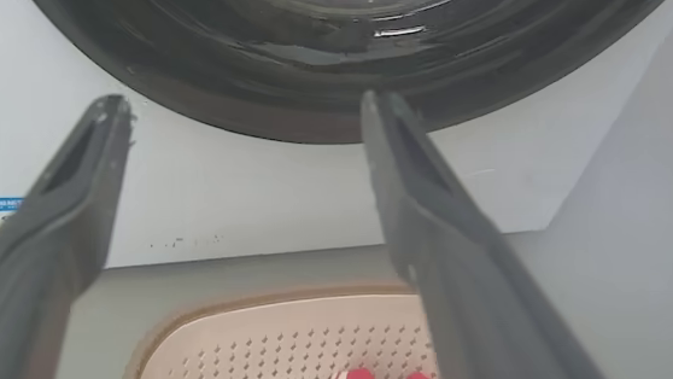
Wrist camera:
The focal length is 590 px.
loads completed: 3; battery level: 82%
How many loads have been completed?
The number of loads completed is 3.
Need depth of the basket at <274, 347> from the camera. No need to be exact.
516 millimetres
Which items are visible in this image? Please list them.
Gripper fingers, a white appliance with a round dark opening, a perforated basket, red items
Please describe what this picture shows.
Two grey gripper fingers extend in front of a white appliance with a large, round, dark opening, while a pale perforated basket holding something red sits below.
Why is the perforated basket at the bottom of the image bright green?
The basket is not bright green; it is a pale pinkish-beige.
